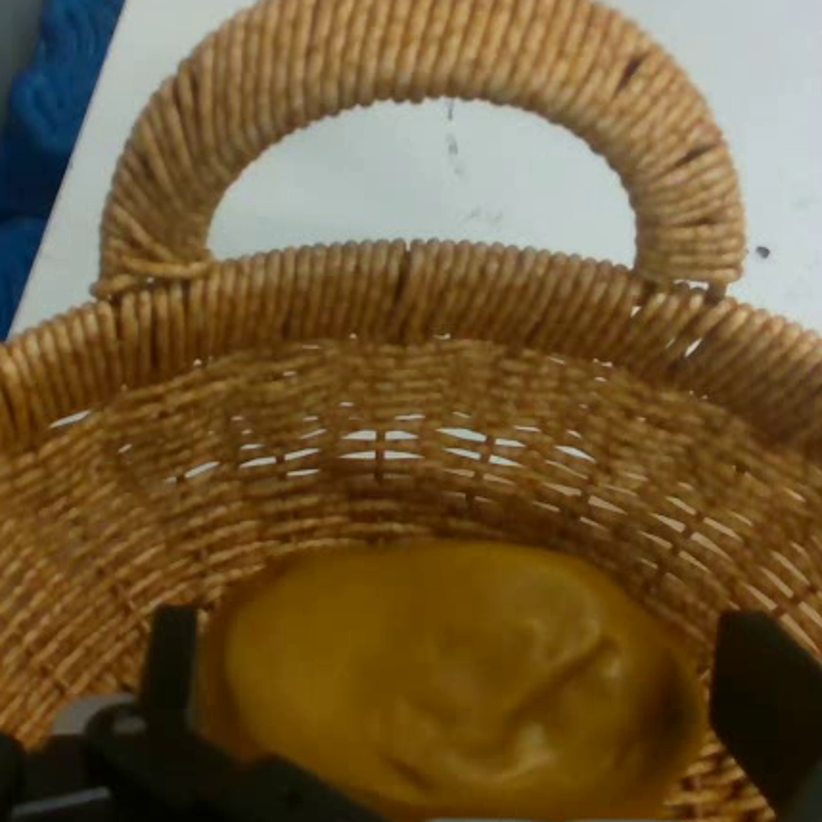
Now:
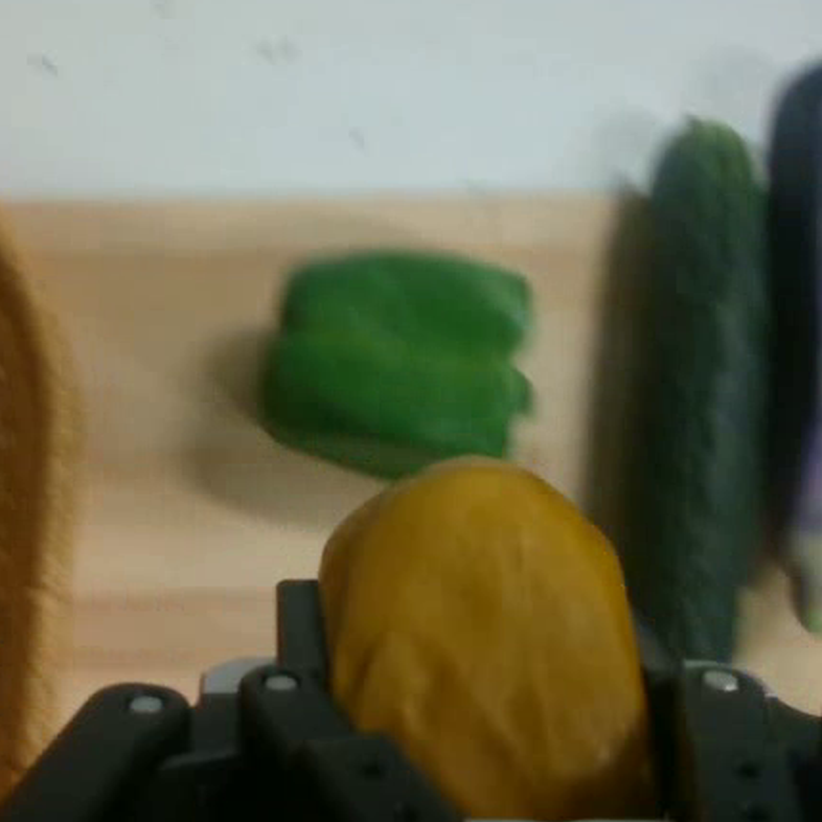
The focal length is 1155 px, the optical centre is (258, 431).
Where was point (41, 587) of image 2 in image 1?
out of view
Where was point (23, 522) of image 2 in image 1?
out of view
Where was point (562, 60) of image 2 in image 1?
out of view
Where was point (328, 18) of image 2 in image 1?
out of view
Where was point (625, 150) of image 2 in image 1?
out of view
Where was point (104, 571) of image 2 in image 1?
out of view
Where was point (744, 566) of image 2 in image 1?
out of view
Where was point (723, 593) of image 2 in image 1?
out of view
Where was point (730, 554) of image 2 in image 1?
out of view
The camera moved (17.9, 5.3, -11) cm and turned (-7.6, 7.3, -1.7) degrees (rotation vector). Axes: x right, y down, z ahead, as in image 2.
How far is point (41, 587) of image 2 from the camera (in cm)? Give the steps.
Match in image 1: out of view, so can't triangulate
Depth by eye ≈ 29.2 cm
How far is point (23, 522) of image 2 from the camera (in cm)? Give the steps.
Match in image 1: out of view, so can't triangulate
Depth by eye ≈ 31.1 cm
